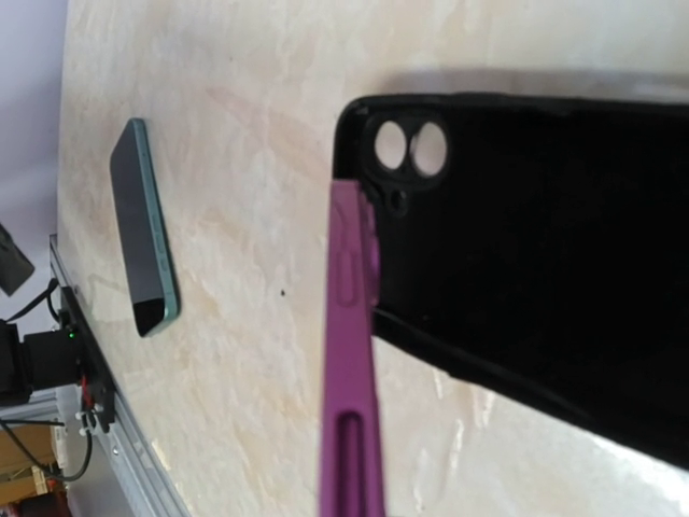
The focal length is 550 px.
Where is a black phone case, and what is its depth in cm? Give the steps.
Pixel: (534, 261)
Edge pixels: (511, 96), (511, 396)
Size in the image = 396 - 96 = 300 px
Actual size ≈ 7.9 cm
Depth = focal length × actual size / size in the image = 550 × 7.9 / 300 = 14.5 cm
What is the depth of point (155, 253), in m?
0.340
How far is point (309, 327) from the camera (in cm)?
22.7
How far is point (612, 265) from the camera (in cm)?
11.9
